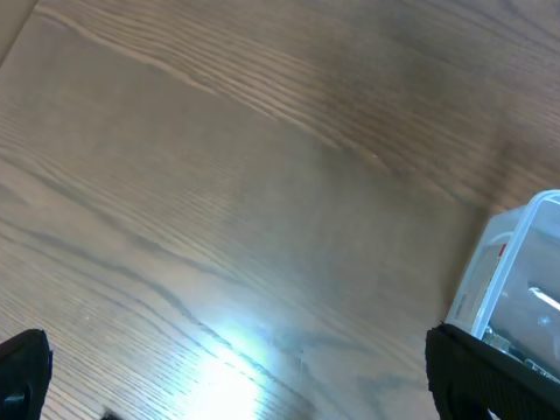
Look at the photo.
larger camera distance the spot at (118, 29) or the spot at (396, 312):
spot at (118, 29)
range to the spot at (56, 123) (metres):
0.46
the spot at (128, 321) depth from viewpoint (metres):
0.42
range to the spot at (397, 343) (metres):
0.40
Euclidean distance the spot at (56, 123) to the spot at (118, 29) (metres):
0.15
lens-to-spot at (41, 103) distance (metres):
0.47
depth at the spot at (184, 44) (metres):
0.47
